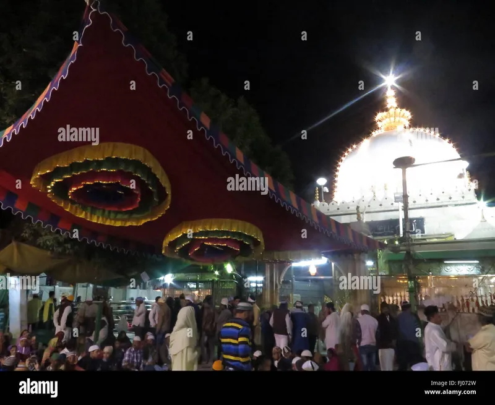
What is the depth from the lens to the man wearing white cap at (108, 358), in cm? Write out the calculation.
Edge pixels: (110, 345), (107, 370)
Real size across the view ≈ 36.0 cm
Size in the image = √((110 − 107)² + (370 − 345)²) = 25 px
Focal length ≈ 410 px
Distance = focal length × real size / size in the image = 410 × 36.0 / 25 = 590.4 cm
